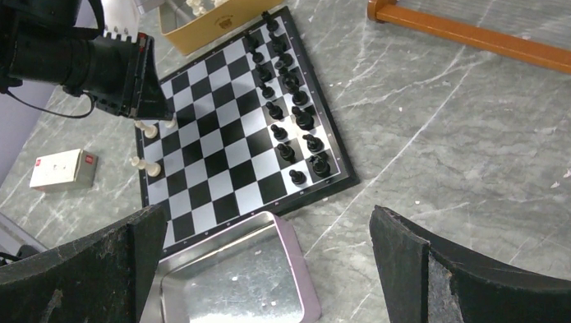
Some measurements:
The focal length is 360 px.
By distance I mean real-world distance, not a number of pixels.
A straight line from the spot at pixel [182, 273] to the spot at pixel [315, 109] would be 10 inches long.
A straight line from the spot at pixel [139, 196] to the spot at pixel [284, 68] would be 11 inches long.
A straight line from the spot at pixel [464, 23] to the spot at pixel [252, 201] would be 12 inches long.
From the viewpoint of this photo, the spot at pixel [464, 23] is 16 inches away.
